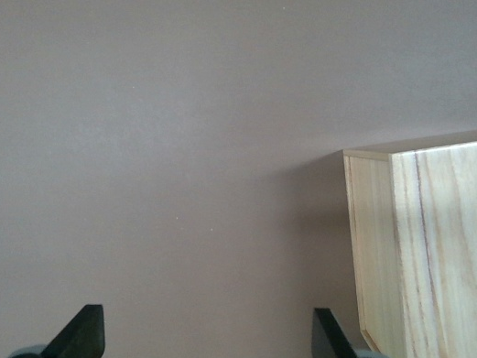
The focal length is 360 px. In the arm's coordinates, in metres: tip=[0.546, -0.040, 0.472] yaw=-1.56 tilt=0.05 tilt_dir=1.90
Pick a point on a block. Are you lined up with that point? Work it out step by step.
Block: at (434, 201)
Spot straight below the gripper: (237, 201)
Offset right in the picture: about 0.239 m
Offset up in the picture: about 0.023 m
Picture right, in the arm's axes = (cos(yaw), sin(yaw)) = (cos(-1.56), sin(-1.56)) = (0.011, -1.000)
Picture up, in the arm's axes = (-sin(yaw), cos(yaw)) = (1.000, 0.011)
Move = offset right * picture right + offset up * picture up = 0.239 * (0.011, -1.000) + 0.023 * (1.000, 0.011) = (0.026, -0.239) m
New position = tip + move = (0.546, -0.040) + (0.026, -0.239) = (0.572, -0.279) m
Length of the move = sqrt(0.026^2 + (-0.239)^2) = 0.240 m
Lined up (within 0.02 m)? 0.240 >= 0.02, so no
